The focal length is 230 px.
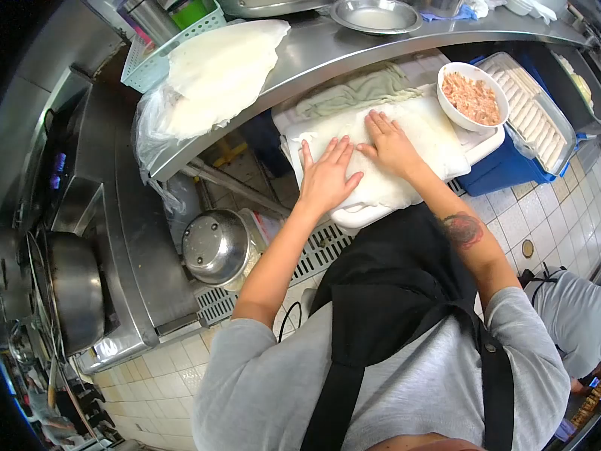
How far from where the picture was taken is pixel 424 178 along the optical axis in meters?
0.356

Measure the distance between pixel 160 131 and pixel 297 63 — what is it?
0.349 m

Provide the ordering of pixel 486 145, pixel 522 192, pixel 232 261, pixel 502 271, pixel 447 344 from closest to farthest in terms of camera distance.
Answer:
pixel 447 344, pixel 502 271, pixel 486 145, pixel 232 261, pixel 522 192

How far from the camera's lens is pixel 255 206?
1.131m

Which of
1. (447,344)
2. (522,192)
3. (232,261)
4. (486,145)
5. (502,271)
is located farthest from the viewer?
(522,192)

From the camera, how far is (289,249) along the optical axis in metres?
0.388

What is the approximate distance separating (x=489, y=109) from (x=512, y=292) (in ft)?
1.428

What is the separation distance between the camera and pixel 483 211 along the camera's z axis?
0.994 metres

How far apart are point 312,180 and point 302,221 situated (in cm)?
7.7

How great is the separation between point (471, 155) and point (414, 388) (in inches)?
19.54

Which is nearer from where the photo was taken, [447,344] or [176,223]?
[447,344]

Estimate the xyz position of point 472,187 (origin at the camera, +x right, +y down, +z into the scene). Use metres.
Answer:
(0.861, -0.208, 0.927)

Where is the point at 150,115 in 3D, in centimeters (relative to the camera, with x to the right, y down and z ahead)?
(-25.9, -18.5, 30.0)

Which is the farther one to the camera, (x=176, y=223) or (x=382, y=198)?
(x=176, y=223)

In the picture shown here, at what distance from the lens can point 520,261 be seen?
2.883 feet

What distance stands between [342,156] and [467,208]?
0.247 m

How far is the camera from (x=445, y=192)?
33.4 cm

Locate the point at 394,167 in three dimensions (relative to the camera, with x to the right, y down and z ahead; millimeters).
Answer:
(166, -105, 383)

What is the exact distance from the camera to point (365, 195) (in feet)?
1.417

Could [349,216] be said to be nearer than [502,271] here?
No

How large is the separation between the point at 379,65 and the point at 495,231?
44.63 inches

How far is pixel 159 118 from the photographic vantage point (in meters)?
0.312

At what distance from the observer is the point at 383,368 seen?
170 millimetres
